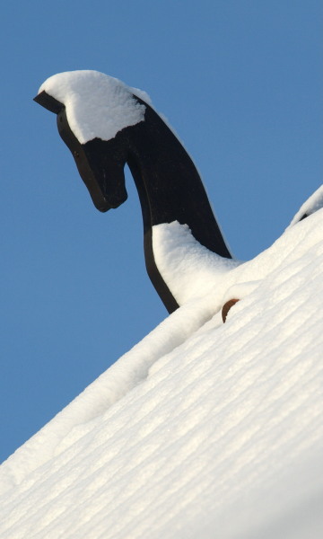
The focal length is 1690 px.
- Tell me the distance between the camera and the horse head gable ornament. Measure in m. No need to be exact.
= 4.0
